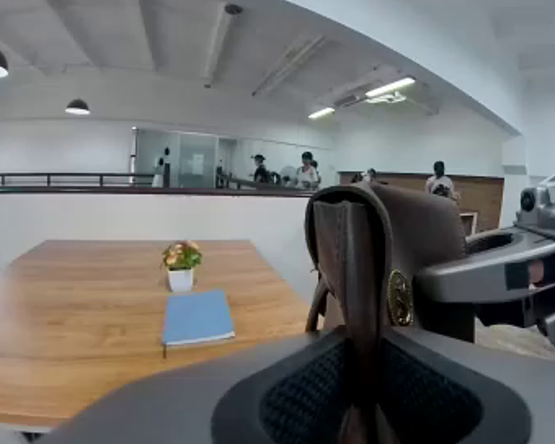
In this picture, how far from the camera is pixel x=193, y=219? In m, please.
1.267 m
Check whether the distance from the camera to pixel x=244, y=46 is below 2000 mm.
nope
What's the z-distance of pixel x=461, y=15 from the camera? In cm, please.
156.5 cm
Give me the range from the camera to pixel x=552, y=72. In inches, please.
66.1 in
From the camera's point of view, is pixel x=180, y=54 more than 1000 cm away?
nope
